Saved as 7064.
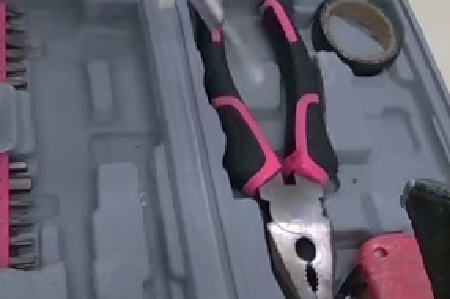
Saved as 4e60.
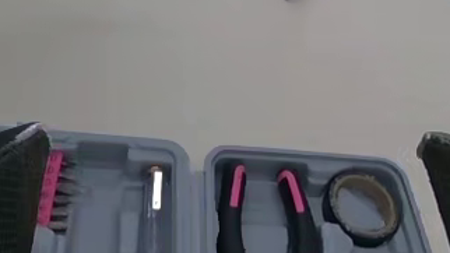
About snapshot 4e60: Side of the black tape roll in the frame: right.
